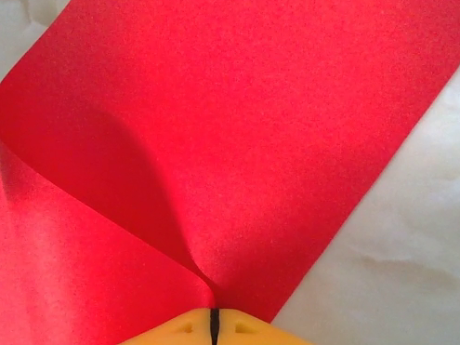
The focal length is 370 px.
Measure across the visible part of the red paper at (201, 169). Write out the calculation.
Real span: about 9.9 cm
Edges: (35, 46), (318, 255)
Span in pixels = sqrt((318 - 35)^2 + (255 - 46)^2) = 352 px
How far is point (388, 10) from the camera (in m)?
0.082
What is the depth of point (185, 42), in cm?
9.4
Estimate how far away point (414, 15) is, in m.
0.081
